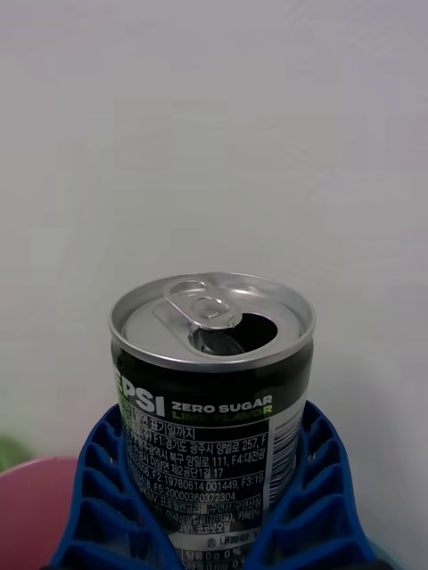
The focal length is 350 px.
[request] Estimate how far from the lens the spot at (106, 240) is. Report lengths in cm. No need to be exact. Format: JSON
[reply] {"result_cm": 23}
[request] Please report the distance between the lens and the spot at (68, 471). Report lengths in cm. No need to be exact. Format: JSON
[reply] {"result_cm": 29}
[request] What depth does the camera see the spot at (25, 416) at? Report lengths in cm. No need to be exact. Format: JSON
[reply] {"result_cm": 33}
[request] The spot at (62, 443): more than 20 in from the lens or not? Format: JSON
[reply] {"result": false}
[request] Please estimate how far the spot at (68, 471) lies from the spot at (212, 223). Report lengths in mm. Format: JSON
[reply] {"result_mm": 242}
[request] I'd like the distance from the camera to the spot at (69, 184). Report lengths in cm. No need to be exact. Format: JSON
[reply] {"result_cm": 23}
